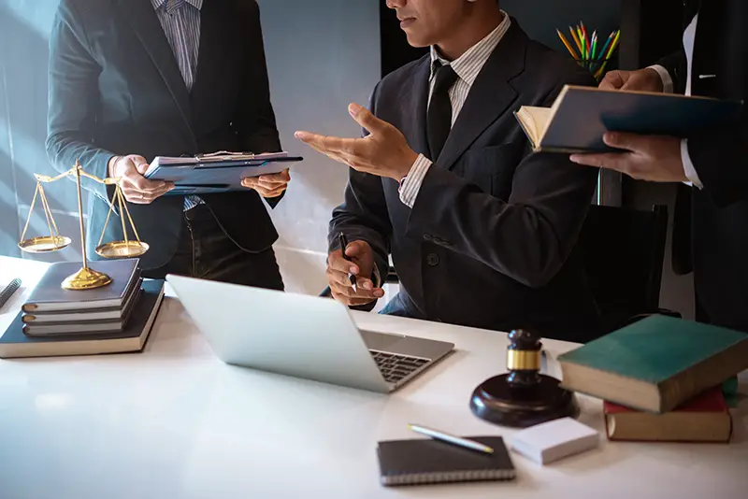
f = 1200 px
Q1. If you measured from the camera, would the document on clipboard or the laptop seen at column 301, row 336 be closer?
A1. The laptop.

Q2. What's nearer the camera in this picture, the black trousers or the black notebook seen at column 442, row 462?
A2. The black notebook.

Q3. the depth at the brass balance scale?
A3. About 1.84 m.

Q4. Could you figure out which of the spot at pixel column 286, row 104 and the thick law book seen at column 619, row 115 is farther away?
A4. The spot at pixel column 286, row 104.

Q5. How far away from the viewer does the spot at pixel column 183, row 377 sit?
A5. About 1.56 m.

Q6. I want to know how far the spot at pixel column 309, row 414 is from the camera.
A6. About 1.44 m.

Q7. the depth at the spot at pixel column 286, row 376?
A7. About 1.55 m.

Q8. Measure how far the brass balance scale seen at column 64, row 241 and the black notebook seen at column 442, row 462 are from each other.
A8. About 0.81 m.

